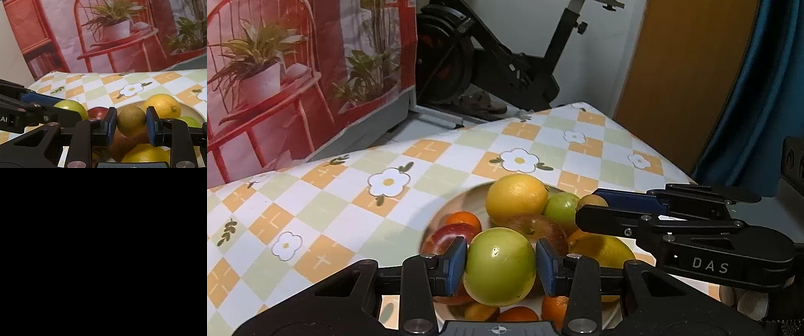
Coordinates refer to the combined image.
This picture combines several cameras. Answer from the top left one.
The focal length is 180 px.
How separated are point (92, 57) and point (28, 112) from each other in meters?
0.836

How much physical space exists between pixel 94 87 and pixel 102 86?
2.7 centimetres

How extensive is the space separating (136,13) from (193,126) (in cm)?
82.7

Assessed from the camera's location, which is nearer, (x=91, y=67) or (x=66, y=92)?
(x=66, y=92)

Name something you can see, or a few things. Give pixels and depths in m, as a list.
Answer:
- lemon (164, 105): 0.219 m
- yellow citrus (146, 153): 0.148 m
- small brownish-green round fruit (132, 124): 0.135 m
- red apple (97, 113): 0.244 m

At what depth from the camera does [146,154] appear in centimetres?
14.8

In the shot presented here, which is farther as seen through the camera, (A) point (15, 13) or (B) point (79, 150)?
(A) point (15, 13)

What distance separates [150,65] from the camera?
1.015 metres

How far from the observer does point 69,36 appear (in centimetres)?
90.7

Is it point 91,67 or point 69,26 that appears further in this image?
point 91,67

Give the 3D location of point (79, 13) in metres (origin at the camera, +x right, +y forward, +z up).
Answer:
(-0.125, 0.867, 0.345)

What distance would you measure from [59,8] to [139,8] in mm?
412

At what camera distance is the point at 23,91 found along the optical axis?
207 millimetres

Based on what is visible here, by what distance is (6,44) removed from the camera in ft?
3.866

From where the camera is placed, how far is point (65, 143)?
0.096 metres

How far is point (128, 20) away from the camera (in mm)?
905

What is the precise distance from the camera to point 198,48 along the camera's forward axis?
1.006m

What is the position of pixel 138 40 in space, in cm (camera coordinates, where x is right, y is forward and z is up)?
(18.3, 95.2, 23.2)
